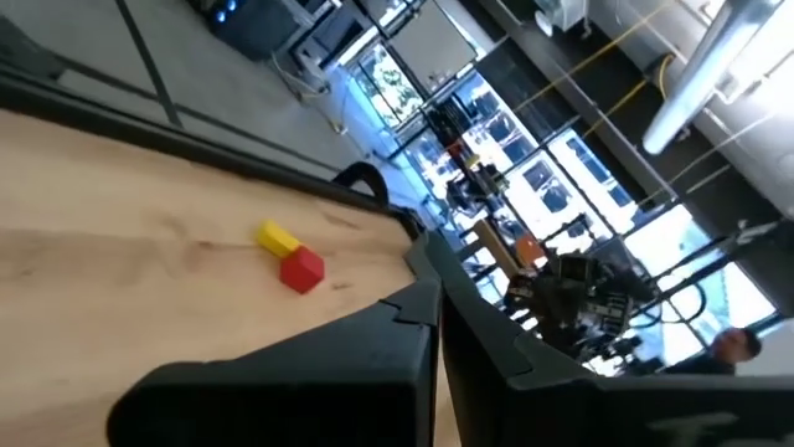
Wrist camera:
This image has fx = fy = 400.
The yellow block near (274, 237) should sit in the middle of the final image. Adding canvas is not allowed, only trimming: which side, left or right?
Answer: right
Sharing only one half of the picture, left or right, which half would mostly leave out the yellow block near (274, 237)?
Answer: right
